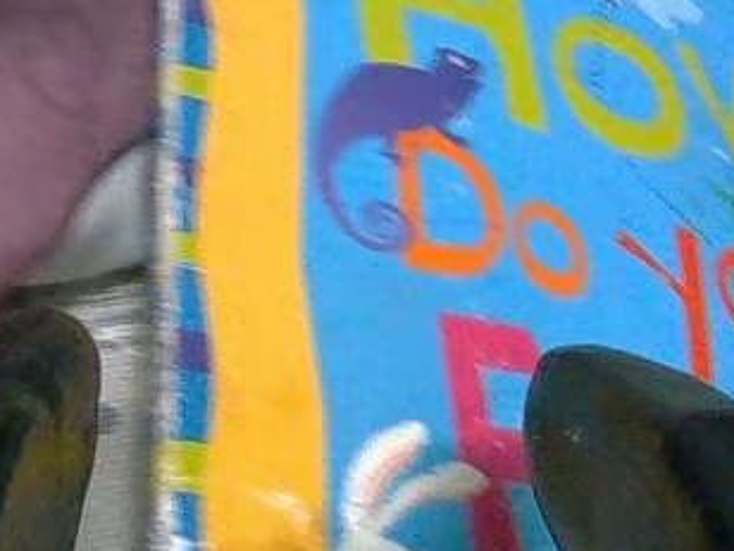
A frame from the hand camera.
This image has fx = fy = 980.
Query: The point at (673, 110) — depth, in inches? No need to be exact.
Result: The depth is 7 inches.
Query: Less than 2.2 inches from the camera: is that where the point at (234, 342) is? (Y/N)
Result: N
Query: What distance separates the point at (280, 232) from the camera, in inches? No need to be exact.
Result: Estimated at 5 inches.
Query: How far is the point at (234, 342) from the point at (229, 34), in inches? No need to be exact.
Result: Straight line: 2 inches.
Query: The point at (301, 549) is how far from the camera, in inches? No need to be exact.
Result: The point at (301, 549) sits about 4 inches away.
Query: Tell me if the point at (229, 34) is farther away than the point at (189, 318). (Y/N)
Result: Y
